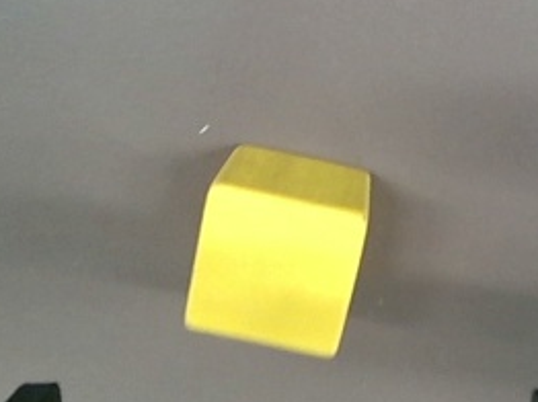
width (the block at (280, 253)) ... 2.0 inches.
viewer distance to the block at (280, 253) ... 9.5 inches.
